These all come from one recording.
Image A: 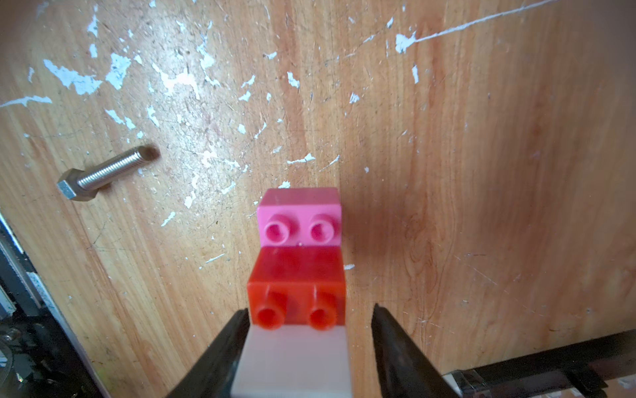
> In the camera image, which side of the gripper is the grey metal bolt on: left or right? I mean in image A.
left
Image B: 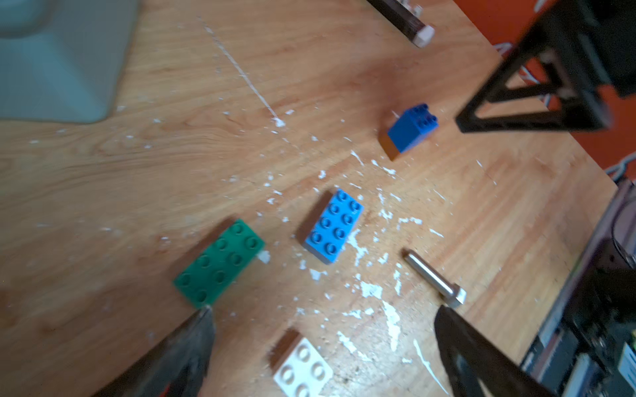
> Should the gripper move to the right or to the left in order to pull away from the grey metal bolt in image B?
left
